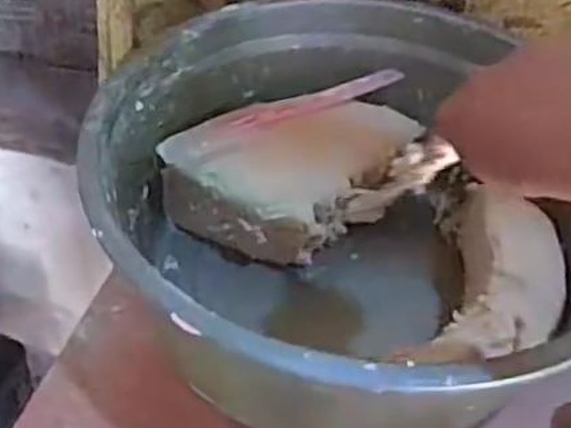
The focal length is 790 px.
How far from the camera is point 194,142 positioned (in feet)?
2.246

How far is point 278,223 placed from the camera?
682 millimetres

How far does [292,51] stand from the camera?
2.530 feet

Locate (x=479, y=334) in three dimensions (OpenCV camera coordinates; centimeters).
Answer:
(13.4, 8.5, 58.6)

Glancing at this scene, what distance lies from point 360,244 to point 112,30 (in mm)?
369

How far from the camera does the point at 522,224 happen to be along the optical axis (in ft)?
2.203

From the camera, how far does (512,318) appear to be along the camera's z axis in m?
0.605

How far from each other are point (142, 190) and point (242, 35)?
16.9 cm

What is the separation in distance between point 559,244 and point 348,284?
6.73 inches

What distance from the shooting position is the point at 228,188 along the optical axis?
2.257 feet

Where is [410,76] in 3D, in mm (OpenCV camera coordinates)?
(113, -128, 773)

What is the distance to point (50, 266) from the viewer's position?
4.067 ft

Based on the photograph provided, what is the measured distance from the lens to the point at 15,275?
1308 millimetres

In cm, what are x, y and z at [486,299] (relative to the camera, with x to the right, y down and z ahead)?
(14.7, 6.4, 62.3)

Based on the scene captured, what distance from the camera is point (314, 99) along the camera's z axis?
28.76 inches
